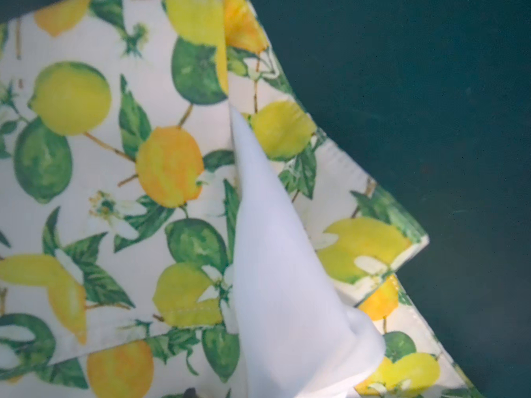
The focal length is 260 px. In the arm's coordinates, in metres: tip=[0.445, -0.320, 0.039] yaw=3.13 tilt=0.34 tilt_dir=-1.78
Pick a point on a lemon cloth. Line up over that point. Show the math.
Lemon cloth: pixel (50, 198)
Where the gripper would land: (230, 368)
Gap right in the picture ≈ -0.065 m
Gap up in the picture ≈ 0.063 m
Picture right, in the arm's axes = (cos(yaw), sin(yaw)) = (cos(3.13), sin(3.13)) = (-1.000, 0.012)
Picture up, in the arm's axes = (-sin(yaw), cos(yaw)) = (-0.012, -1.000)
Move = gap right × picture right + gap up × picture up = -0.065 × (-1.000, 0.012) + 0.063 × (-0.012, -1.000) = (0.064, -0.064) m
Goal = tip + move = (0.445, -0.320) + (0.064, -0.064) = (0.509, -0.384) m
Length of the move = √(0.064² + (-0.064)²) = 0.091 m
Lined up already (within 0.02 m)? 0.091 ≥ 0.02, so no
